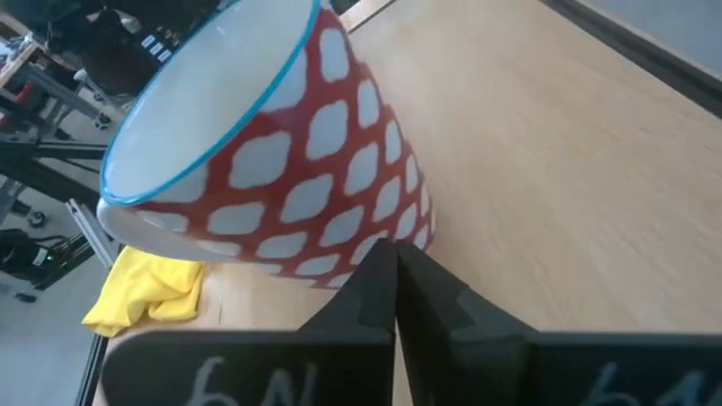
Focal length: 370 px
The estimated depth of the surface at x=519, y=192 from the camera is 15 centimetres.
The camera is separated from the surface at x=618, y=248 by 12 centimetres.
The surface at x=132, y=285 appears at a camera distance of 54 centimetres.
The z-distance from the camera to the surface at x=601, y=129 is 14 centimetres.
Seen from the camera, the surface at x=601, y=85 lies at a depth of 15 centimetres.
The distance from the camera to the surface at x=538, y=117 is 16 centimetres.
